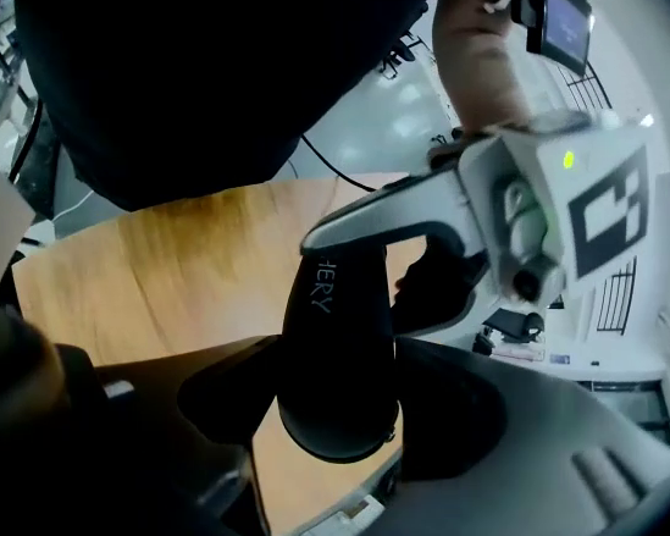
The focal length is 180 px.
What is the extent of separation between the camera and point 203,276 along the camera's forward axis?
0.259 meters

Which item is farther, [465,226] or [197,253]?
[197,253]

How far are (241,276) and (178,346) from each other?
0.498 feet

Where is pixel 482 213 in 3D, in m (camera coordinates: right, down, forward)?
(0.072, -0.025, 0.073)

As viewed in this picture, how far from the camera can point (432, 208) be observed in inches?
3.10

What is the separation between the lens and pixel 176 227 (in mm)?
232

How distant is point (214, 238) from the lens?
27.0cm

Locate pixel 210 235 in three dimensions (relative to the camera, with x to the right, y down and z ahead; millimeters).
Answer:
(-203, -50, 266)

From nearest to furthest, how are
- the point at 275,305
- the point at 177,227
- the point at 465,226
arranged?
the point at 465,226 < the point at 177,227 < the point at 275,305

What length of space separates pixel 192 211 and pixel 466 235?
34.6cm

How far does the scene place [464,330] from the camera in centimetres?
11.2

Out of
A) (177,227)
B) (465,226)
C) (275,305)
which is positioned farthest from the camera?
(275,305)

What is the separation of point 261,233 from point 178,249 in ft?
0.471

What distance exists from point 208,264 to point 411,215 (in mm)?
302

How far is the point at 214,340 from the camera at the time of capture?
0.870 ft

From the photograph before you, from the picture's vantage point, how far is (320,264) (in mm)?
107

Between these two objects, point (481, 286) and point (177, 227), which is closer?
point (481, 286)

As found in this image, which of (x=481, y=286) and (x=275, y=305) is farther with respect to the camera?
(x=275, y=305)

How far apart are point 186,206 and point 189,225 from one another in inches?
1.21

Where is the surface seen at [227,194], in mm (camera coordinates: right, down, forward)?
(-187, -124, 280)

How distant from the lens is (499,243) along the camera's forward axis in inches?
3.03

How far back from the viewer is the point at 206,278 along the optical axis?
26.3 cm

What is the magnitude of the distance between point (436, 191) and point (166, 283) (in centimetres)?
33.9
